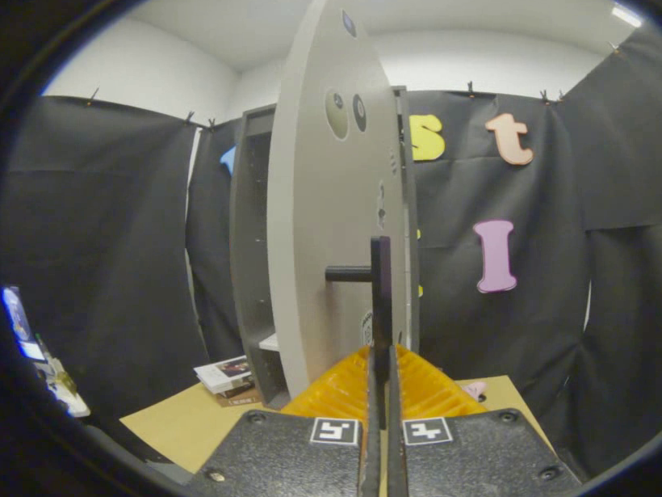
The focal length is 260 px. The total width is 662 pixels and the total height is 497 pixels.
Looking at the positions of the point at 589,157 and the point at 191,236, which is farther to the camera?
the point at 191,236

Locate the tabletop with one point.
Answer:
(178, 427)

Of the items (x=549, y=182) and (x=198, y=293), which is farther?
(x=198, y=293)

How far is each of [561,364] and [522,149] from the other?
1125 mm

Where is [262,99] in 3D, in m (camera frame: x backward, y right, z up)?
(-1.820, -0.632, 1.390)

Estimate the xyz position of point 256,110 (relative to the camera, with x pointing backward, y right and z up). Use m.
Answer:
(-0.550, -0.201, 0.383)

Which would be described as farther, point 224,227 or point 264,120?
point 224,227

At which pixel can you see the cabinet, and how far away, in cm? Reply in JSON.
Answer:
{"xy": [250, 258], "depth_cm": 62.5}

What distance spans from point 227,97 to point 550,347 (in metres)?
3.034

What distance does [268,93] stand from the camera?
1810 mm

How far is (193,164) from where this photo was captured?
1.263 metres

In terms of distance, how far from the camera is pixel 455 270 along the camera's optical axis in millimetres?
887

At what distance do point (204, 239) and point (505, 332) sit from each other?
142.7 centimetres

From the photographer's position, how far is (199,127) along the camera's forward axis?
126.6 centimetres

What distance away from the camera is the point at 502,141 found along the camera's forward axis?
833 mm

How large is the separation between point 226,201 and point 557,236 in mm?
1465

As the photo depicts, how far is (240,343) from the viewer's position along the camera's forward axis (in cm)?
114.1

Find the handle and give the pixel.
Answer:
[380,290]

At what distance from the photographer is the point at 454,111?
91.7 centimetres

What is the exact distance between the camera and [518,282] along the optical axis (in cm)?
81.6

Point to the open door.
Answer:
(327, 217)
